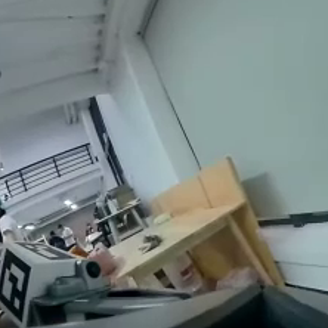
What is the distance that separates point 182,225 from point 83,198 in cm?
641.2

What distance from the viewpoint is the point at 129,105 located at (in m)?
2.570

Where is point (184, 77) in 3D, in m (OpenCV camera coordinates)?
(0.128, -0.690, 1.792)

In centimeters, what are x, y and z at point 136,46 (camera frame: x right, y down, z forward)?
(-33.4, -115.4, 225.3)

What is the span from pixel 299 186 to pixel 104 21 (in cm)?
245.0

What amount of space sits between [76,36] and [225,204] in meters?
2.307

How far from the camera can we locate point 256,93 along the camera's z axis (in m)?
1.151

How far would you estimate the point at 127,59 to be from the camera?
2.202m

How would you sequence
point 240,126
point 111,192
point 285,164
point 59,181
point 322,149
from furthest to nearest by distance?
point 59,181 → point 111,192 → point 240,126 → point 285,164 → point 322,149

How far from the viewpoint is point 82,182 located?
729.3cm

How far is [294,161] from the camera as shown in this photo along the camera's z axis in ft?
3.440

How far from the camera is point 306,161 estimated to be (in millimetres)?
973

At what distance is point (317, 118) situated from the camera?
0.842m

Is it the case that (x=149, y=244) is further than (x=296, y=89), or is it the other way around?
(x=149, y=244)

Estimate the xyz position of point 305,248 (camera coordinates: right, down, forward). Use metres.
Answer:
(0.690, 0.451, 0.938)

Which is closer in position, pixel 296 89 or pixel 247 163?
pixel 296 89

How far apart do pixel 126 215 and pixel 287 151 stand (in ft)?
8.314

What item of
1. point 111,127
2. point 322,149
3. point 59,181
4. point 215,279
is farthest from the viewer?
point 59,181

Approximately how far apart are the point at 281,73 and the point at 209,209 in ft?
3.296

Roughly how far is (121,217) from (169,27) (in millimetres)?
2355

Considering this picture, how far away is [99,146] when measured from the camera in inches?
283.24

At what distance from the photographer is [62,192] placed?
23.282ft

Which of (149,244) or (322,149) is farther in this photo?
(149,244)
